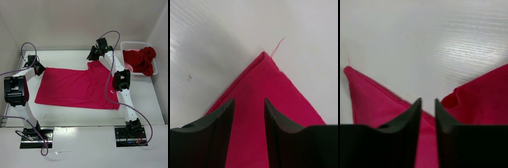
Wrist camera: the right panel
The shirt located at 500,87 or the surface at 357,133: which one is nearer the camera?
The surface at 357,133
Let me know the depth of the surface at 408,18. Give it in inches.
8.7 inches
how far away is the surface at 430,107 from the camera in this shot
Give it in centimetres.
24.2 centimetres
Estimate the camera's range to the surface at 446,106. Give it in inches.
7.6 inches
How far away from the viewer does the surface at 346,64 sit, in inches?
16.9 inches
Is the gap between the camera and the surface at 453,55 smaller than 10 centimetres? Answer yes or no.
No
